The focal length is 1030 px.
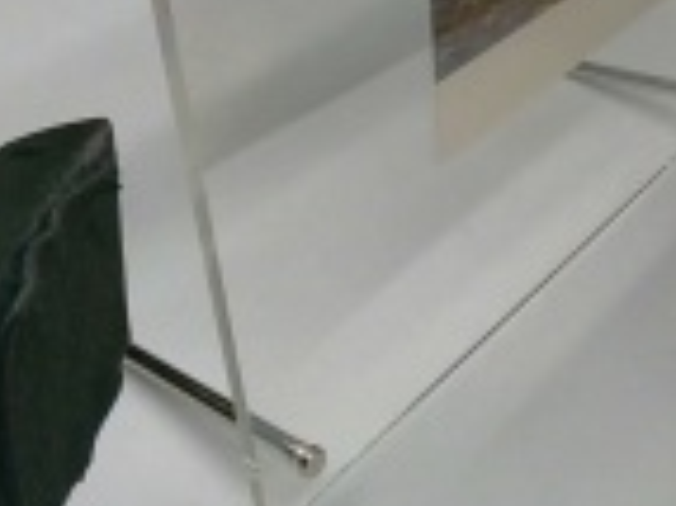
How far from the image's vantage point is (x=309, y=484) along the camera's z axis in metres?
0.247

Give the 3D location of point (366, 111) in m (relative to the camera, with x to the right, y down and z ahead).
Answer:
(0.006, -0.031, 0.222)

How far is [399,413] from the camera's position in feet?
0.882

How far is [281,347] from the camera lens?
8.96 inches

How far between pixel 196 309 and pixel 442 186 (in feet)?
0.270

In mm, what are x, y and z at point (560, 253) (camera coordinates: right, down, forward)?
(69, 0, 319)

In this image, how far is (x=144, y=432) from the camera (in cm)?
26.2

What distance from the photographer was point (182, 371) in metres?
0.277

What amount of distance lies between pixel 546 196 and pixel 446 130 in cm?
7.7

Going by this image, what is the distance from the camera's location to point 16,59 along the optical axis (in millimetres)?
396

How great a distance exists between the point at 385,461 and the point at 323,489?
18 mm

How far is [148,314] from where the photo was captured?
0.293 m

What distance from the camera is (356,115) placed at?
220 mm

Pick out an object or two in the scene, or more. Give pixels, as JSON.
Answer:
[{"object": "thin metal pin", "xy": [219, 404]}]

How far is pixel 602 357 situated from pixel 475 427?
0.047 m

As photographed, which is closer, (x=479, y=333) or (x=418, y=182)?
(x=418, y=182)
